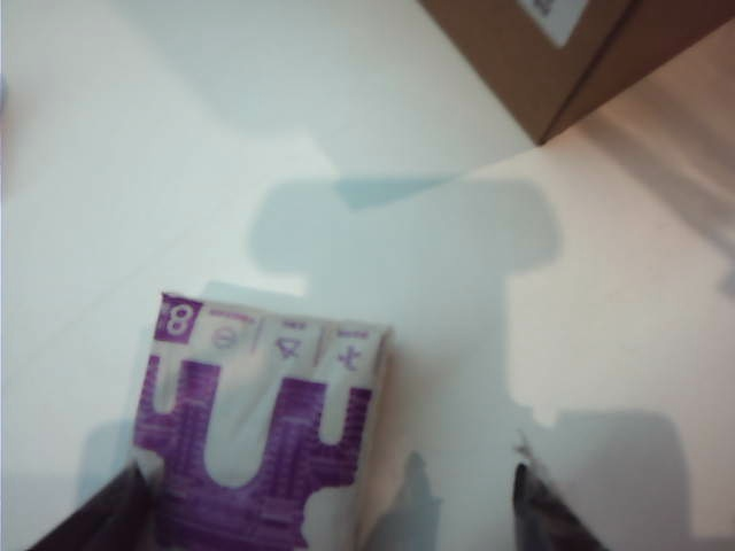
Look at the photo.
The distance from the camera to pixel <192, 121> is 0.154 meters.
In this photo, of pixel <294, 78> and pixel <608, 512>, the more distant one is pixel <294, 78>.
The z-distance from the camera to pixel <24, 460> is 0.133 meters.
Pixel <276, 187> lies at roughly 0.149 meters from the camera.
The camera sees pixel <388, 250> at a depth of 0.146 meters.
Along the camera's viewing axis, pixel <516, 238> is 0.147 meters out.
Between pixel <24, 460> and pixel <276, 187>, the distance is 0.096 meters.
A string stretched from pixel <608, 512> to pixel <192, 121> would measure 0.155 meters.
